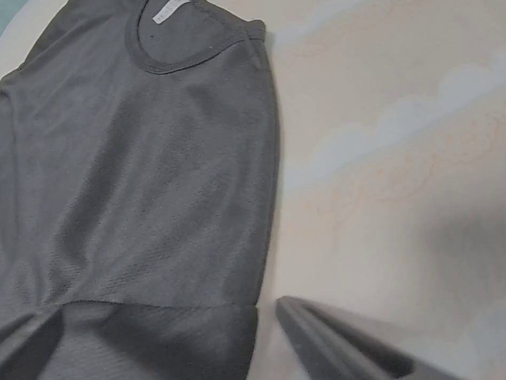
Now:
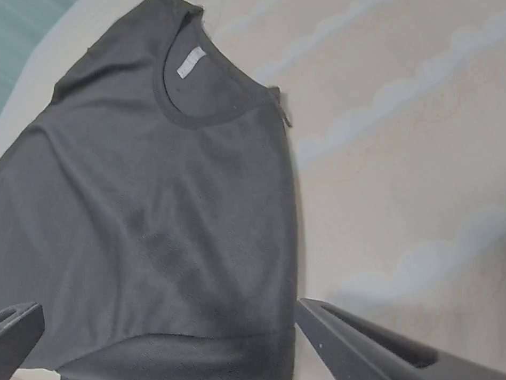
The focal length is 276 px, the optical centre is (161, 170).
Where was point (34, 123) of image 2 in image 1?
[1, 85]
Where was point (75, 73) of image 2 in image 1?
[50, 29]
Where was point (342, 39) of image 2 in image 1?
[388, 4]
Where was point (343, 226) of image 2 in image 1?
[398, 261]
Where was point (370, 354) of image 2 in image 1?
on the gripper
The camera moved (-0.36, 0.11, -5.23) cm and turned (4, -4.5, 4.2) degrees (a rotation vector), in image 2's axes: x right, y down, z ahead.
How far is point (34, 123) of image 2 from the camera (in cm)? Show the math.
Same point in image 1: (1, 85)
Lens distortion: too large to triangulate
Estimated depth ≈ 49.1 cm
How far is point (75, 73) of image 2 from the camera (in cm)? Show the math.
Same point in image 1: (50, 29)
Lens distortion: too large to triangulate
Estimated depth ≈ 41.5 cm
